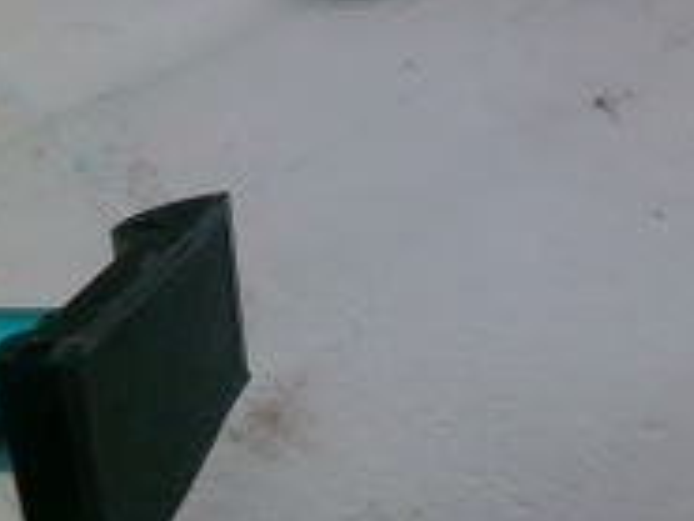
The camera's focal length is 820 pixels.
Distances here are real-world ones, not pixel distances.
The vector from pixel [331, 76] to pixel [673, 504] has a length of 0.152 metres.
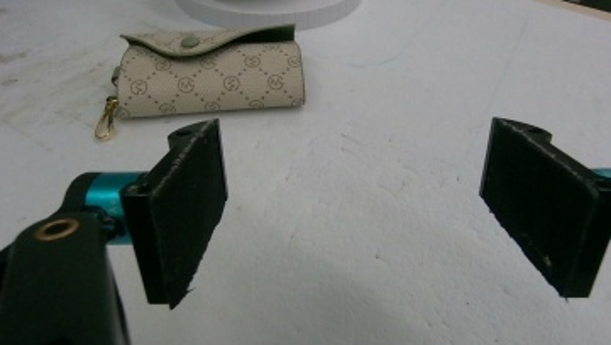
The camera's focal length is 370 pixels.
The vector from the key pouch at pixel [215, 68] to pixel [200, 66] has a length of 0.008 metres.
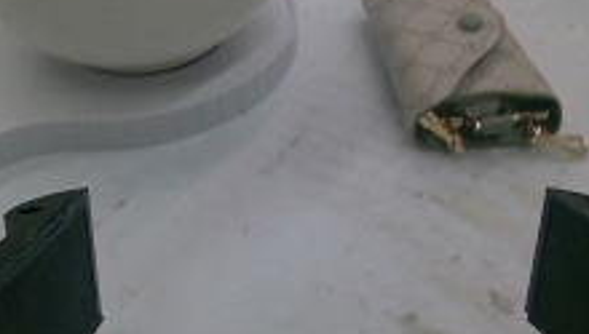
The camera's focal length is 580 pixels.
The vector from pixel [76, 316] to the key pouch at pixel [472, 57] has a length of 0.193 metres.
